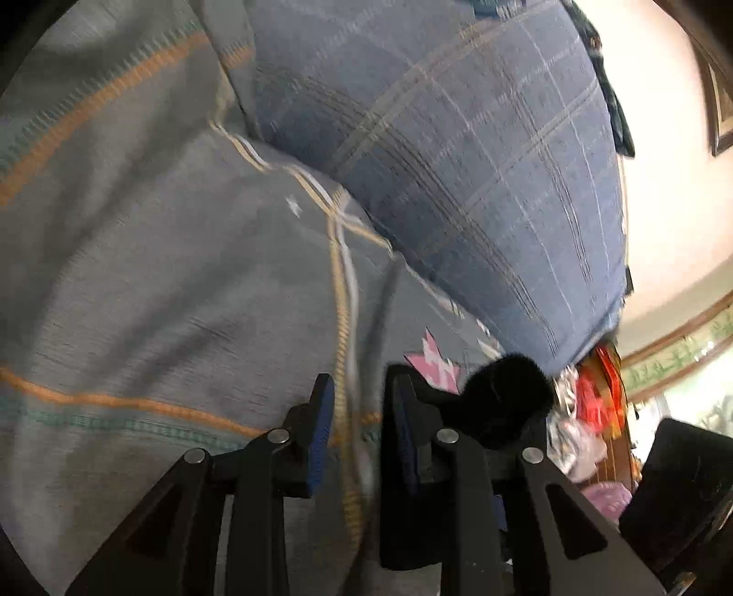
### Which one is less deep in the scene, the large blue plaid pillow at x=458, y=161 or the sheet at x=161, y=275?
the sheet

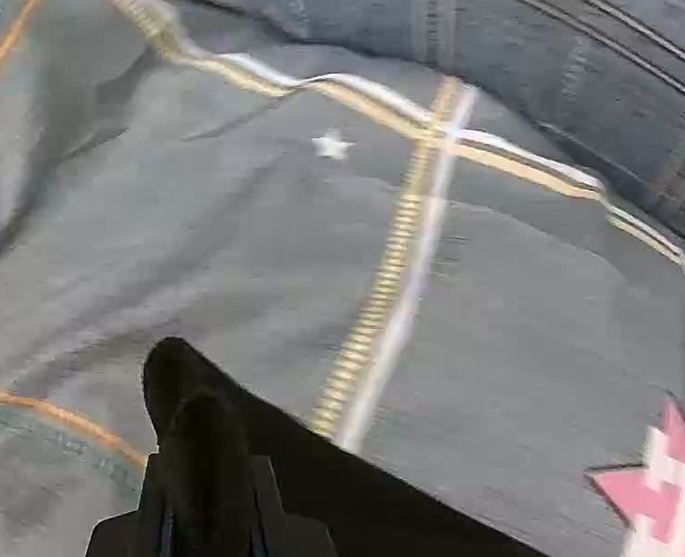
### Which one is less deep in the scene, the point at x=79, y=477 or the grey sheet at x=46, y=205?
the point at x=79, y=477

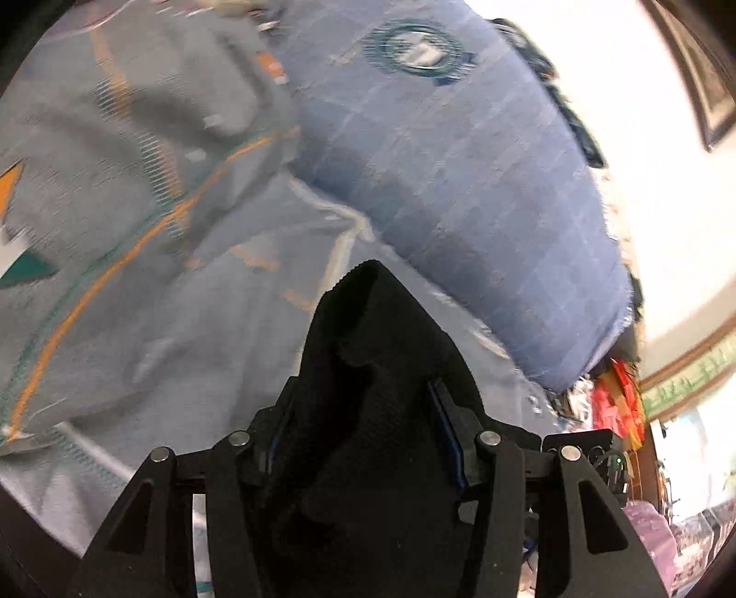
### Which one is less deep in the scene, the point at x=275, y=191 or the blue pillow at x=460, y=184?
the point at x=275, y=191

